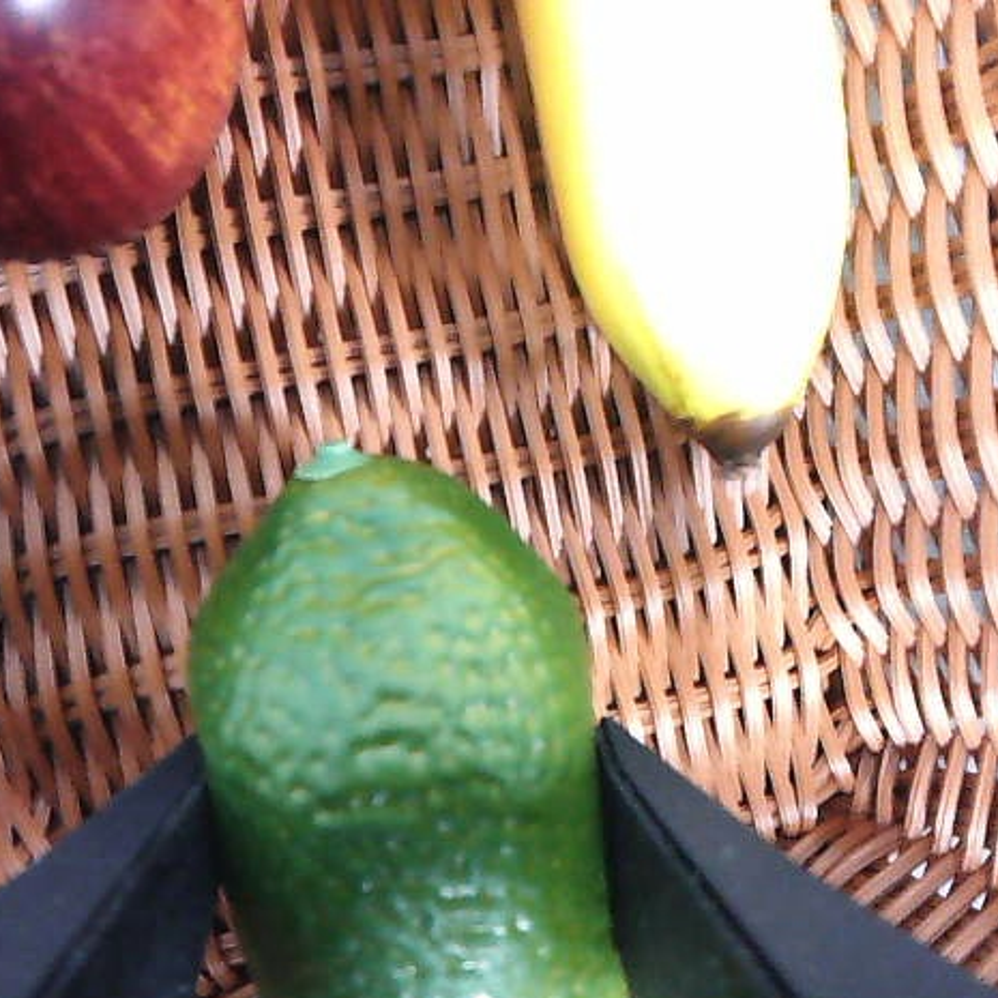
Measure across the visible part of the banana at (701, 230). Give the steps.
Real size ≈ 3.7 cm
Edge pixels: (563, 240), (850, 221)
Size in the image = √((850 - 563)² + (240 - 221)²) = 288 px
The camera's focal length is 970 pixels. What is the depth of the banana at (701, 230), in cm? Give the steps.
Distance from the camera = focal length × real size / size in the image = 970 × 3.7 / 288 = 12.5 cm
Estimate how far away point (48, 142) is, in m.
0.105
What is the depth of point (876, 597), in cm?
15.7
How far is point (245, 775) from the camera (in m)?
0.093
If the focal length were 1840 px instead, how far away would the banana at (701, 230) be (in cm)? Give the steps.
Distance from the camera = focal length × real size / size in the image = 1840 × 3.7 / 288 = 23.6 cm
